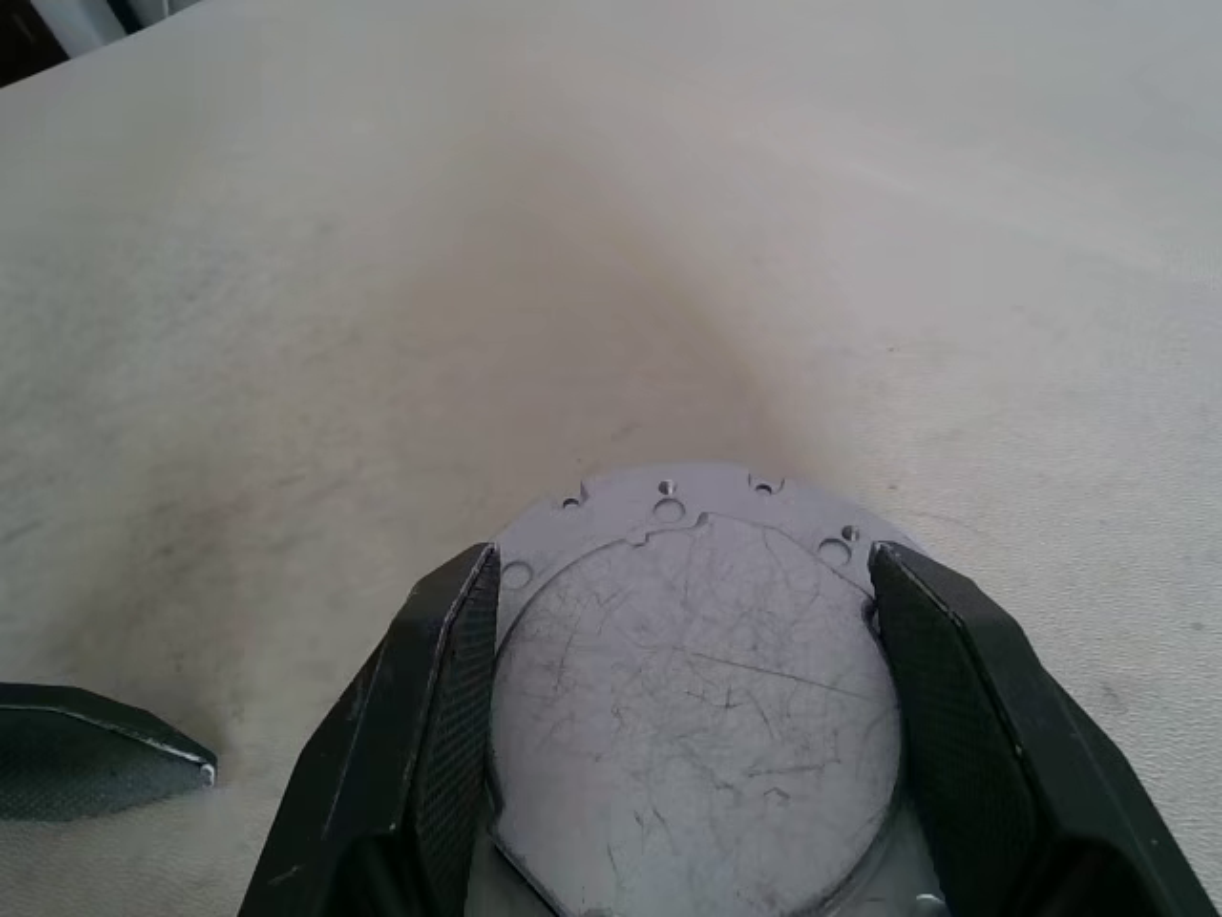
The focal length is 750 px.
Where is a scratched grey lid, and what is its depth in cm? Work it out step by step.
Pixel: (697, 715)
Opposite edges: (495, 688), (892, 693)
Apparent size = sqrt((892 - 495)^2 + (693 - 688)^2) = 397 px
Actual size: about 4.8 cm
Depth = focal length * actual size / apparent size = 750 * 4.8 / 397 = 9.1 cm
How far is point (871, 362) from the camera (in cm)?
15.3
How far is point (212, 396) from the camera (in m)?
0.17
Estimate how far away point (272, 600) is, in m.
0.13
